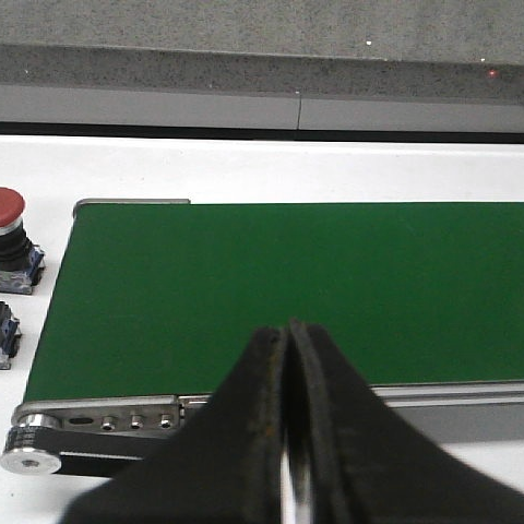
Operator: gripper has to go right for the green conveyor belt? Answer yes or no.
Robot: Yes
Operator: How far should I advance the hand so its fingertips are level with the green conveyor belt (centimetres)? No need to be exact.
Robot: 21
